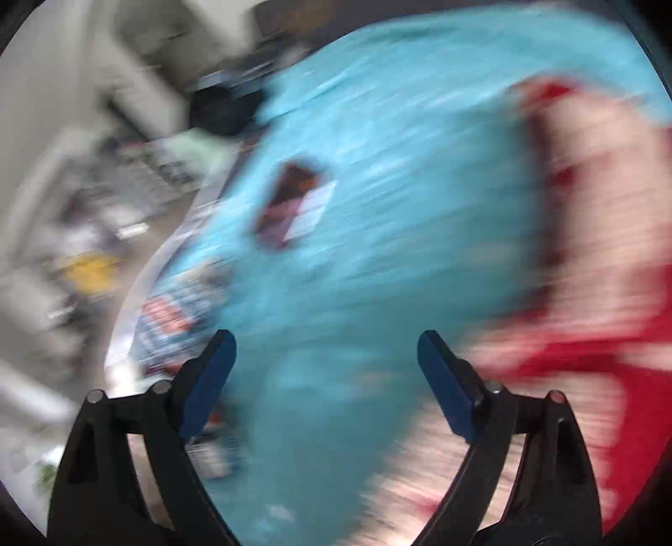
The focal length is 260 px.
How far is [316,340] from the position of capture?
0.771 feet

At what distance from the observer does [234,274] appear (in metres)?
0.448

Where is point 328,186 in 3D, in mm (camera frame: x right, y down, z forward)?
(5, -127, 390)

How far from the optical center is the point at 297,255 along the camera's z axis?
1.190ft

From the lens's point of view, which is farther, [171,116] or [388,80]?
[171,116]

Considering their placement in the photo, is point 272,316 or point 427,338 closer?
point 427,338

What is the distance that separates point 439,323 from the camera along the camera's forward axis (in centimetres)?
15.0

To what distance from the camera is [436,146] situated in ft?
0.768

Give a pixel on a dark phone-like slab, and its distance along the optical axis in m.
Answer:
[294,205], 0.410 m

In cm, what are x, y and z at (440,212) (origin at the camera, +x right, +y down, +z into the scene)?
(9.4, -4.5, 19.4)

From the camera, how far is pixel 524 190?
13.7 cm

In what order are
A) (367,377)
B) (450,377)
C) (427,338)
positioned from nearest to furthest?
(450,377), (427,338), (367,377)

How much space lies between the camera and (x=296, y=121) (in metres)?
0.644

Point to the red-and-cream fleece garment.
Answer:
(588, 293)

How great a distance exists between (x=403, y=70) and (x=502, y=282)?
56.5 cm

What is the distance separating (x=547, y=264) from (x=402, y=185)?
17.4 centimetres

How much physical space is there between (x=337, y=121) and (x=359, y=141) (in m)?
0.150

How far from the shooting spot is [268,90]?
73.1 centimetres

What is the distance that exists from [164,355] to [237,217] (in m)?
0.400

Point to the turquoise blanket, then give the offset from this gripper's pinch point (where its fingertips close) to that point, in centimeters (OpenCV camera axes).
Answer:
(378,188), offset (6.2, -12.6, 15.5)
